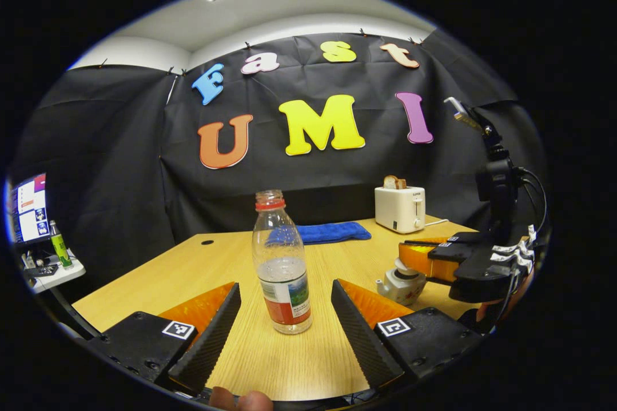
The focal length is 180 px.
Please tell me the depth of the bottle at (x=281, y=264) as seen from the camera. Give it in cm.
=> The bottle at (x=281, y=264) sits about 16.6 cm away.
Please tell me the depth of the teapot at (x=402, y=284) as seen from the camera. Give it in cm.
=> The teapot at (x=402, y=284) sits about 17.7 cm away.
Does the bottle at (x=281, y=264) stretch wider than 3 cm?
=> yes
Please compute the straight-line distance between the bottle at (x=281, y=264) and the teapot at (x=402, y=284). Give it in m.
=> It's about 0.156 m.
